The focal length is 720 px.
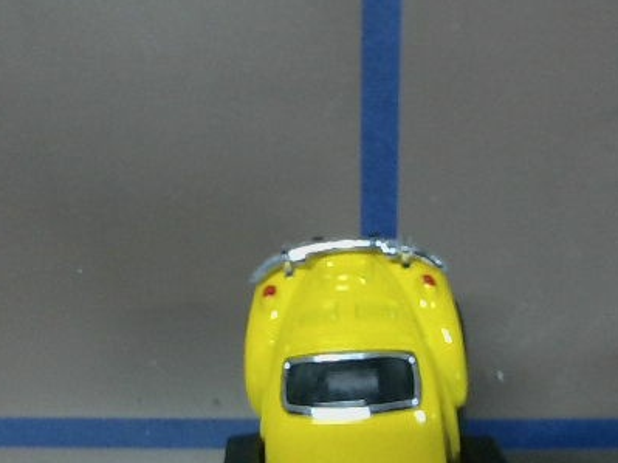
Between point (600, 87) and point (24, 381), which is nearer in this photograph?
point (600, 87)

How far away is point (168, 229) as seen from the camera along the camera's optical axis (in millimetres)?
198

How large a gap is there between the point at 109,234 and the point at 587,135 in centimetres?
13.1

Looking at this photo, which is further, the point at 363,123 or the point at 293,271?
the point at 363,123

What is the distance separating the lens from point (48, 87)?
18.9cm

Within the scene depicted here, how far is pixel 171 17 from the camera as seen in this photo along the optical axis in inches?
7.23

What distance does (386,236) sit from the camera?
19.6cm

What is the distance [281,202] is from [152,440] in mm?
82

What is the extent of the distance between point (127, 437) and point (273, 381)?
8.9cm

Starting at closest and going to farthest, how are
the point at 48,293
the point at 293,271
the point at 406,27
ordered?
the point at 293,271, the point at 406,27, the point at 48,293

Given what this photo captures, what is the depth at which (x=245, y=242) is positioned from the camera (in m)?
0.20

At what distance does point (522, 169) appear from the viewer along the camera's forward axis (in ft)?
0.62

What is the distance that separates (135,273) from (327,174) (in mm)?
60

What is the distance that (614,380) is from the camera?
20.3cm

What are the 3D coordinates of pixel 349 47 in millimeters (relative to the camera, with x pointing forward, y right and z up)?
(184, 10, 47)

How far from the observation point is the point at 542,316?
0.655 feet

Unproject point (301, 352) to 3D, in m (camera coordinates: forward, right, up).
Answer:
(0.143, -0.002, -0.024)

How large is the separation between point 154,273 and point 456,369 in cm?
9.1

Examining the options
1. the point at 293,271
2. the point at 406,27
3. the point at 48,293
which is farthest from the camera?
the point at 48,293

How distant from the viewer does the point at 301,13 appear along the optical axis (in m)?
0.18

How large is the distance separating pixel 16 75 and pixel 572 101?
0.14 metres

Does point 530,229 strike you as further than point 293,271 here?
Yes

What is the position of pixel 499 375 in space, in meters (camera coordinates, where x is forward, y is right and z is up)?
(0.204, 0.054, -0.041)
